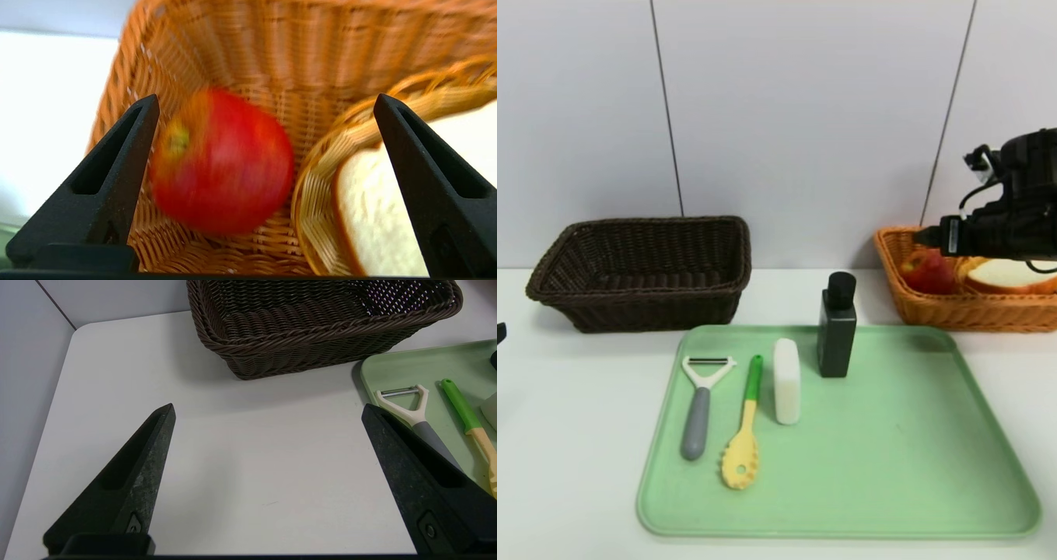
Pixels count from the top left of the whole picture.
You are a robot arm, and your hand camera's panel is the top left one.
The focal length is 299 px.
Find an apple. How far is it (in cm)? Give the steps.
Pixel: (221, 162)
Opposite edges: (188, 228), (257, 107)
Size in the image = sqrt((257 - 188)^2 + (228 - 107)^2) = 139 px
Physical size ≈ 7.1 cm
Depth = focal length * physical size / size in the image = 299 * 7.1 / 139 = 15.3 cm
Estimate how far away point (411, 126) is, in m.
0.107
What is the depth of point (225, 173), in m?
0.141
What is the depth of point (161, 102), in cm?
19.2
